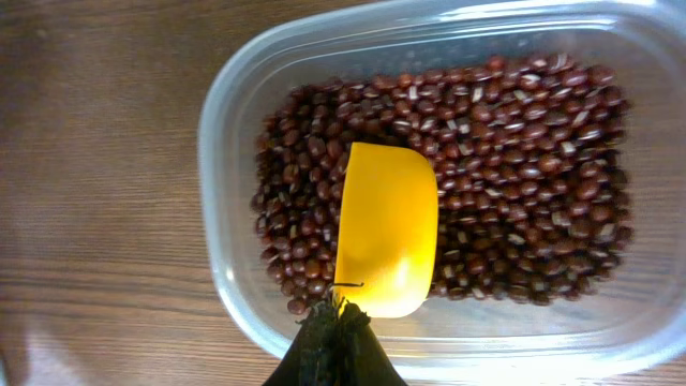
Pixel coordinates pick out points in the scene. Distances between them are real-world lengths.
### Can you estimate how far point (329, 150) is from point (61, 156)?
17.9 centimeters

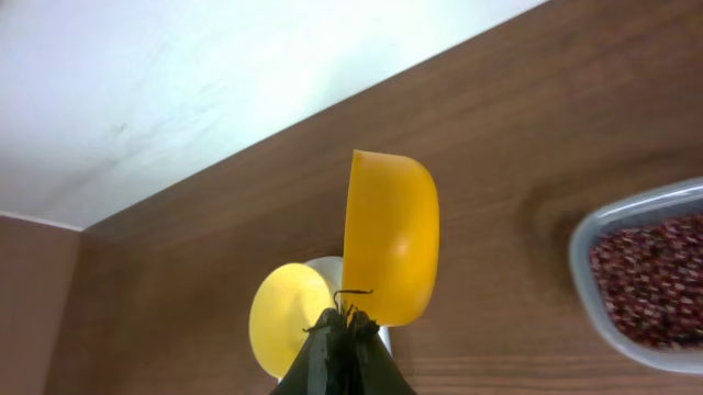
### Can you estimate how far point (424, 40) is from point (581, 46)?
18.6 centimeters

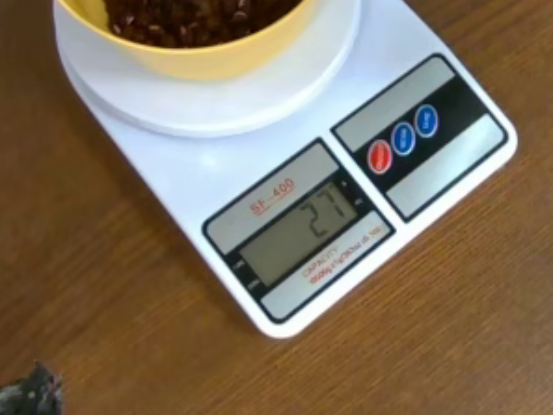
### Can you estimate how far point (138, 82) is from point (116, 321)?
10.7 centimeters

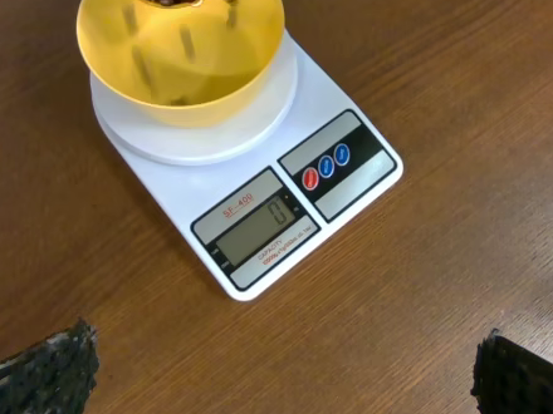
### Can you estimate how far point (308, 336) is from point (399, 338)?
6.1 centimeters

